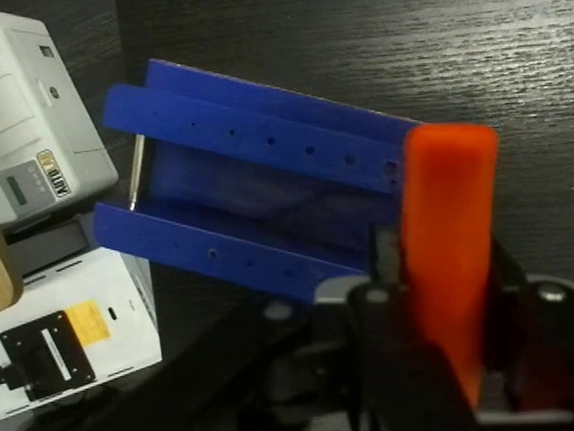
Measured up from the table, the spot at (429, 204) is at 0.27 m.
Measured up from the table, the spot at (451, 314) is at 0.27 m.
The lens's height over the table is 0.41 m.
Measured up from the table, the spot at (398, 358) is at 0.31 m.
